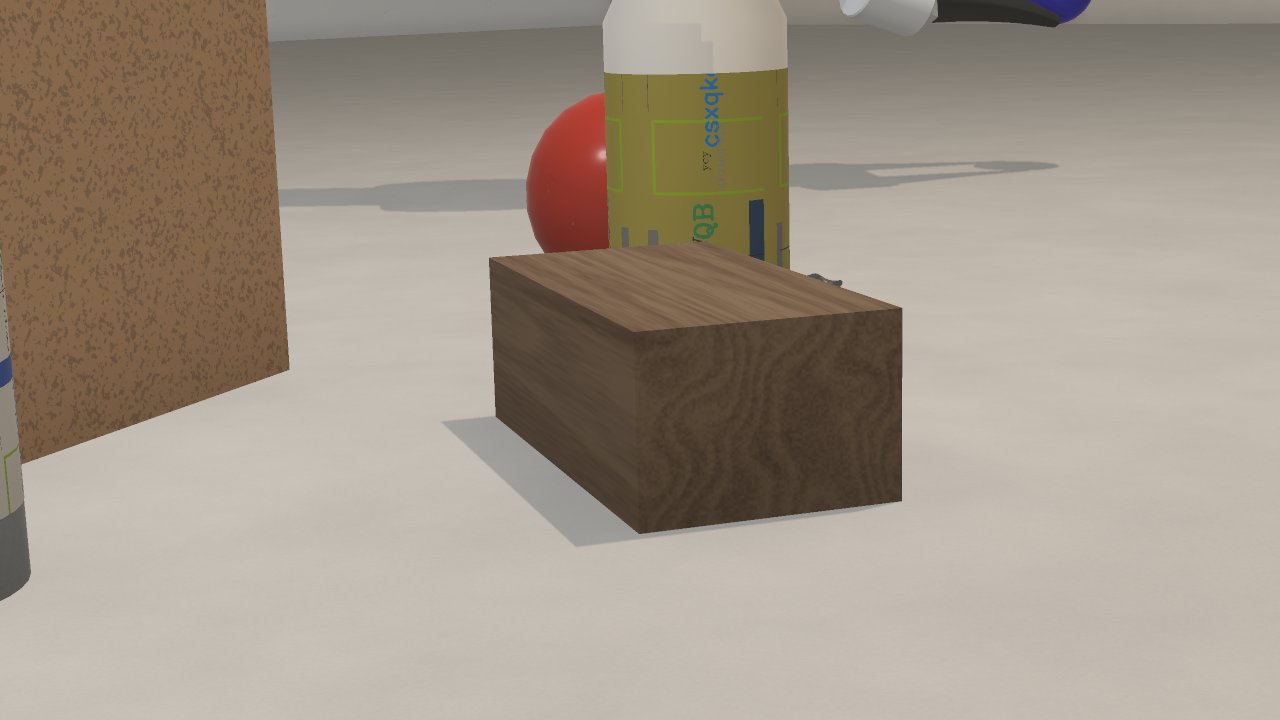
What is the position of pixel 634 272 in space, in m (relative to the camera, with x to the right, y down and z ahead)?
(-0.001, -0.021, 0.444)

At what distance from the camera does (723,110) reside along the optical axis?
0.516m

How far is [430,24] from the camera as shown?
4.242 meters

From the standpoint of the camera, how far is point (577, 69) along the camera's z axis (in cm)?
234.9

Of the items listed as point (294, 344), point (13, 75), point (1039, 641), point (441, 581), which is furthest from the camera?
point (294, 344)

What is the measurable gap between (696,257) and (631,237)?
0.069 metres

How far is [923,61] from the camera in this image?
231.4 centimetres

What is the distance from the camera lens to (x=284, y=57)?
9.924 feet

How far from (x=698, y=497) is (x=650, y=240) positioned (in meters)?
0.159

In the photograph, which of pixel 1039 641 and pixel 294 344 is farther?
pixel 294 344

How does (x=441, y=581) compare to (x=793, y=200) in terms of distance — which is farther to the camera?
(x=793, y=200)

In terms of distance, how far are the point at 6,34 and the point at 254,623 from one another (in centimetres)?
17.8

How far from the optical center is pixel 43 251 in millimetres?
450

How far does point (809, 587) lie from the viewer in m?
0.342

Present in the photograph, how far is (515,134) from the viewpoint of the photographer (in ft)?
4.509

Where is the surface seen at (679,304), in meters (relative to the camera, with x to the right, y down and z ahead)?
(0.008, -0.012, 0.399)

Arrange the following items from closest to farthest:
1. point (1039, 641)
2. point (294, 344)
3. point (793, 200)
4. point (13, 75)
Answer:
point (1039, 641), point (13, 75), point (294, 344), point (793, 200)

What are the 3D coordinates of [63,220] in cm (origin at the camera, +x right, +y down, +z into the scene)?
(-14.0, -3.4, 45.6)

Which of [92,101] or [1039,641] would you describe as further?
[92,101]

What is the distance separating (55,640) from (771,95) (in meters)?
0.272

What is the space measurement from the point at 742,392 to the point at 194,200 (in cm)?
19.3

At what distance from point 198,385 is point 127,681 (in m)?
0.213

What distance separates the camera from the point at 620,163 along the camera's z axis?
530mm
